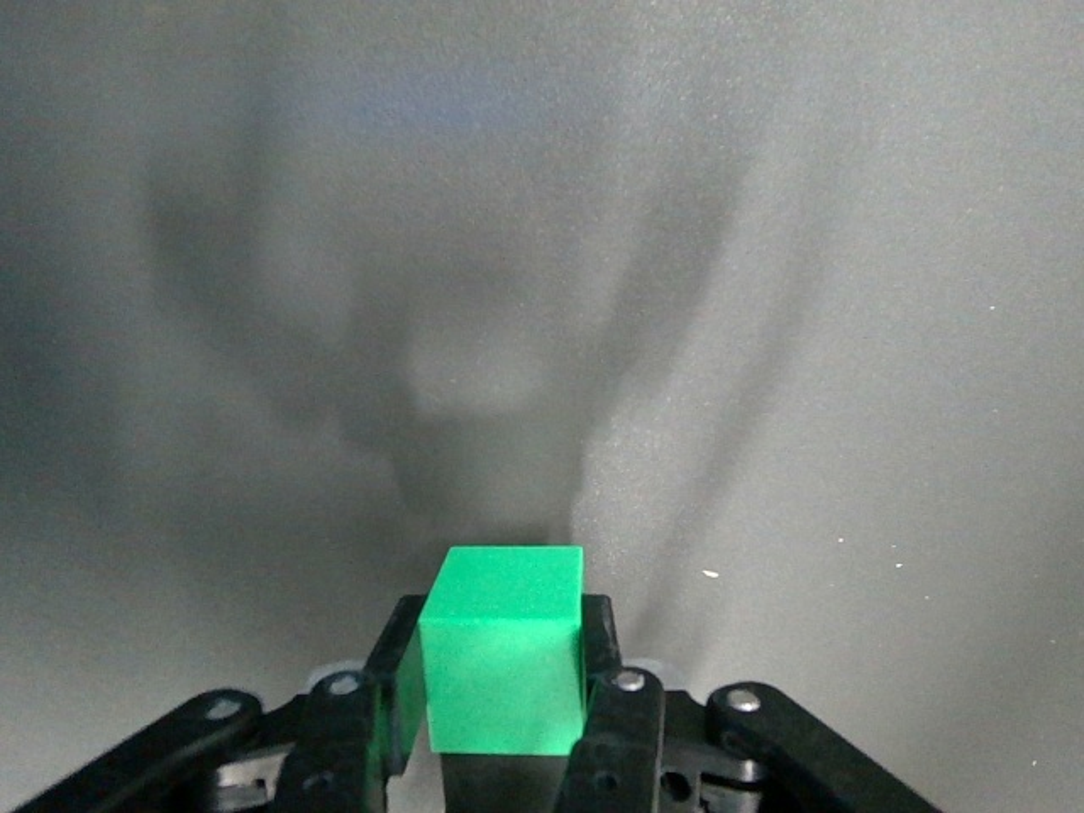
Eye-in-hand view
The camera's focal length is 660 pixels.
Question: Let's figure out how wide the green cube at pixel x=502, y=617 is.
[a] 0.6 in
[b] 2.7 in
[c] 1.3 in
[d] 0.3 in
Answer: [c]

